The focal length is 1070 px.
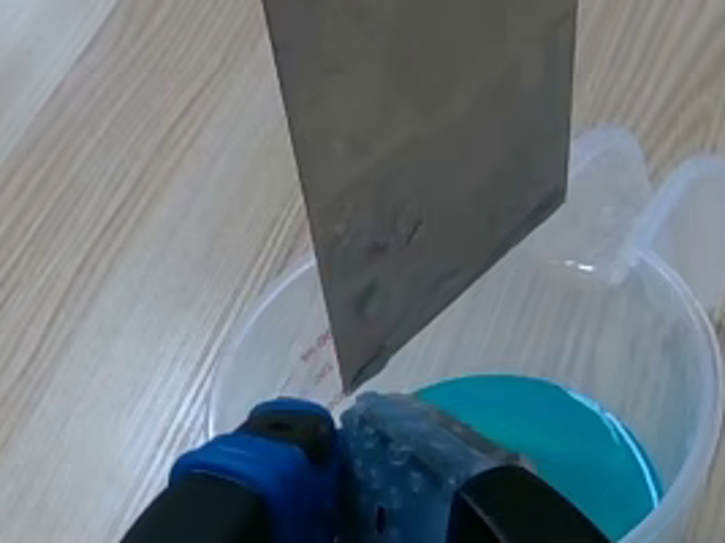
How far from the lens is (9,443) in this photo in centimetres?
32.4

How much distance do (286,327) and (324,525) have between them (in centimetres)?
11.7

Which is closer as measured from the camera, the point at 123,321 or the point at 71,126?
the point at 123,321

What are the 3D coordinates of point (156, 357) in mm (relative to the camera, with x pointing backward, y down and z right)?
(-336, 27, -66)

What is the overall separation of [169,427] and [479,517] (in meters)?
0.24

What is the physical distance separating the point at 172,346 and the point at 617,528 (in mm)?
155

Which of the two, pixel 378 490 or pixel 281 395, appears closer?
pixel 378 490

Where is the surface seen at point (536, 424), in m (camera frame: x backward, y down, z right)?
(-0.263, 0.038, 0.042)

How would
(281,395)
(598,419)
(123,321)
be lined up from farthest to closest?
(123,321), (598,419), (281,395)

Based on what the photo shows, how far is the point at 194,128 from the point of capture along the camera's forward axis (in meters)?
0.40

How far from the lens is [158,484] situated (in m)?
0.30

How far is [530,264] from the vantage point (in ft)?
0.77

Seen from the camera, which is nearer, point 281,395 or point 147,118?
point 281,395

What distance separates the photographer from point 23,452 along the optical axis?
1.056ft

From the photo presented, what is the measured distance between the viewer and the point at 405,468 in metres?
0.10

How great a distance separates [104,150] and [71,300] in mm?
73

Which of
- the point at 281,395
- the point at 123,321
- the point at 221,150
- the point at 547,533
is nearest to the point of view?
the point at 547,533

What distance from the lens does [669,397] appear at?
0.22 meters

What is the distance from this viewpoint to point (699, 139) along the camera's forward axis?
347mm

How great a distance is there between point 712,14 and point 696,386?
0.22 metres

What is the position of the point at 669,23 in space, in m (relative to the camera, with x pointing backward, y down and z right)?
(-0.385, -0.083, 0.102)

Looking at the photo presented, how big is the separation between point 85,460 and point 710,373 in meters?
0.19

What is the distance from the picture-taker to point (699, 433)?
19.0 centimetres
